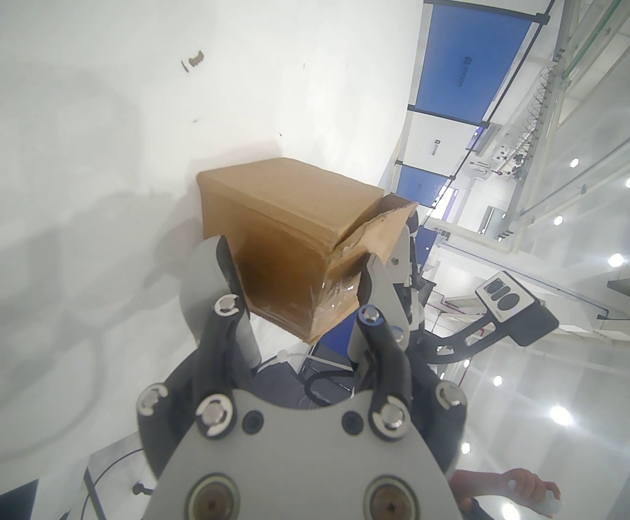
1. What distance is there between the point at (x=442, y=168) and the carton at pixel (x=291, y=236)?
466.6 cm
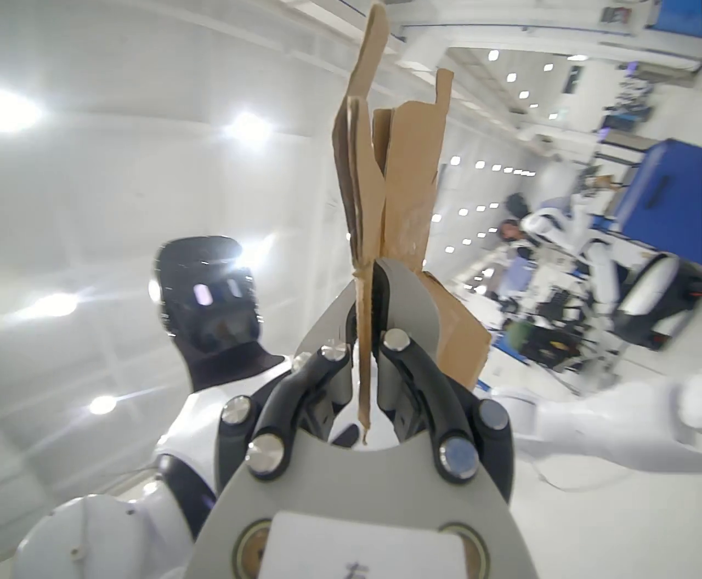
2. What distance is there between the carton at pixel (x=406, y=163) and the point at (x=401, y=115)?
2.0 cm
